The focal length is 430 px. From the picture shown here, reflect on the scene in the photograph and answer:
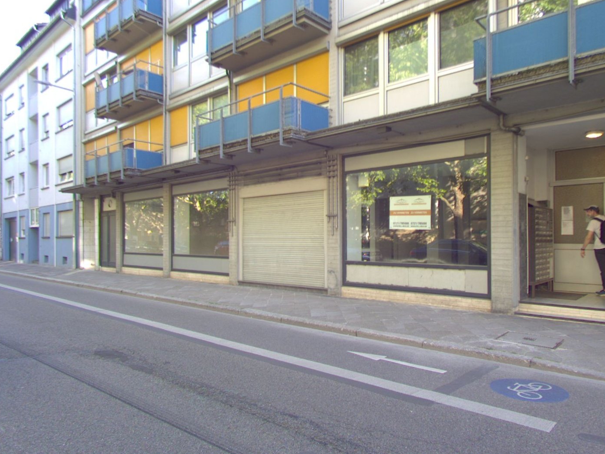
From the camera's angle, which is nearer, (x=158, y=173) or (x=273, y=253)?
(x=273, y=253)

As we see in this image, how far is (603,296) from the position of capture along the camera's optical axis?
8269 mm

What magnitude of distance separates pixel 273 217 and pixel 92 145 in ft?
43.6

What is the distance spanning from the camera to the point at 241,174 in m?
13.0

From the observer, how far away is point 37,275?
67.3 ft

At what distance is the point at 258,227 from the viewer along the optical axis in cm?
1260

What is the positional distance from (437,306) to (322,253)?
10.8 ft

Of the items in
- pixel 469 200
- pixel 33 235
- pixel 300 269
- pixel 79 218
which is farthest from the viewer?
pixel 33 235

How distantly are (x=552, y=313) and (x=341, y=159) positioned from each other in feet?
18.2

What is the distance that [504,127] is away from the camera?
301 inches

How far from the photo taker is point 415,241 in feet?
65.9

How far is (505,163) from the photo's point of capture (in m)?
7.71

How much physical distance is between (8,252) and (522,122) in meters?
35.6

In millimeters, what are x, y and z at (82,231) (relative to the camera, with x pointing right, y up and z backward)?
(-10640, -193, -21476)

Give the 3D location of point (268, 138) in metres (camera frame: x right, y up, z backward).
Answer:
(-0.79, 2.01, -10.19)

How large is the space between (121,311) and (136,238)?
991 cm

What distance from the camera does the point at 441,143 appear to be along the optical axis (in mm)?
8712

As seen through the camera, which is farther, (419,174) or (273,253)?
(273,253)

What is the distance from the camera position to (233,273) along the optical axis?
1316 centimetres

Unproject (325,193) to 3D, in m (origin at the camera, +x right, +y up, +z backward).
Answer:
(0.57, 0.80, -10.82)

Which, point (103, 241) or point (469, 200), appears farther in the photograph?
point (103, 241)

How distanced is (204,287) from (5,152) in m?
27.3

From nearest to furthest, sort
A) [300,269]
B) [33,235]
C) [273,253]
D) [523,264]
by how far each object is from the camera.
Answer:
1. [523,264]
2. [300,269]
3. [273,253]
4. [33,235]
